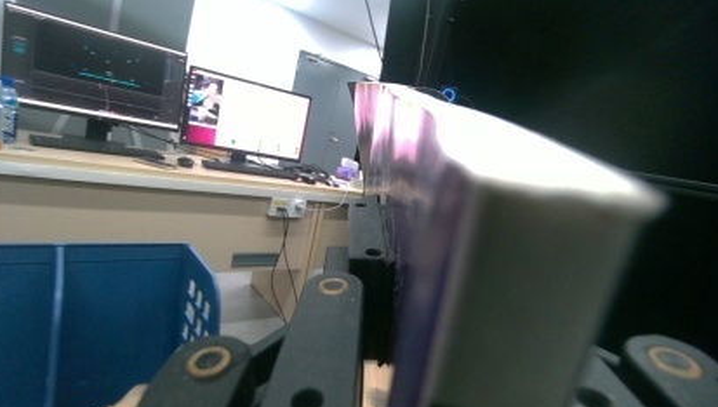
**Question:** Depth comparison between the spot at pixel x=270, y=73 and the spot at pixel x=28, y=195: which is farther? Reply in plain English.
**Answer:** Comparing the spot at pixel x=270, y=73 with the spot at pixel x=28, y=195, the object at greater depth is the spot at pixel x=270, y=73.

**Question:** Give me the range from the camera to the spot at pixel x=571, y=86. Reply in plain English.
**Answer:** The distance from the camera to the spot at pixel x=571, y=86 is 125 centimeters.

**Question:** Between the spot at pixel x=37, y=148 and the spot at pixel x=266, y=94, what's closest to the camera? Reply in plain English.
**Answer:** Measured from the camera, the closer of the spot at pixel x=37, y=148 and the spot at pixel x=266, y=94 is the spot at pixel x=37, y=148.

**Question:** How much distance separates the camera from the spot at pixel x=272, y=247? Reply in plain English.
**Answer:** The range from the camera to the spot at pixel x=272, y=247 is 170 centimeters.

**Question:** What depth would a depth sensor at the camera report for the spot at pixel x=664, y=353? Reply in plain English.
**Answer:** The spot at pixel x=664, y=353 is at a depth of 6 centimeters.

**Question:** Estimate the real-world distance between the spot at pixel x=272, y=247 and the spot at pixel x=571, y=86. Reply in plain English.
**Answer:** As the crow flies, the spot at pixel x=272, y=247 to the spot at pixel x=571, y=86 is 133 centimeters.

